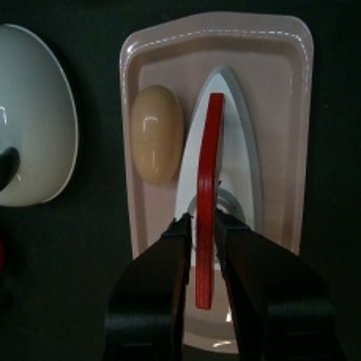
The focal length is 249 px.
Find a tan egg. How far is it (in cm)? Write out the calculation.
Pixel: (152, 130)
Edges: (132, 135), (184, 135)
Size in the image = 184 − 132 = 52 px
True size ≈ 4.3 cm
Distance from the camera = focal length × true size / size in the image = 249 × 4.3 / 52 = 20.6 cm
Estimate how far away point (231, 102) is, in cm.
18.1
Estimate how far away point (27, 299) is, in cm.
31.7
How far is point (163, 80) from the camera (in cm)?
21.8
